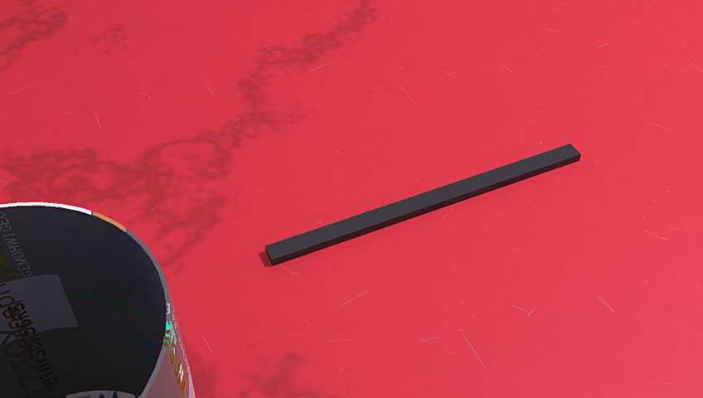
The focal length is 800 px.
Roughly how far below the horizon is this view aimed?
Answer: ~45 degrees
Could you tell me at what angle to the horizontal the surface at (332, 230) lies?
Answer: ~0 degrees
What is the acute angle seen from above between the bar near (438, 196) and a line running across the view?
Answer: ~24 degrees
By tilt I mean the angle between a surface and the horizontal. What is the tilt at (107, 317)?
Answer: ~87 degrees
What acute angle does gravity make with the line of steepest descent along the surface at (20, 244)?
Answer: ~1 degree
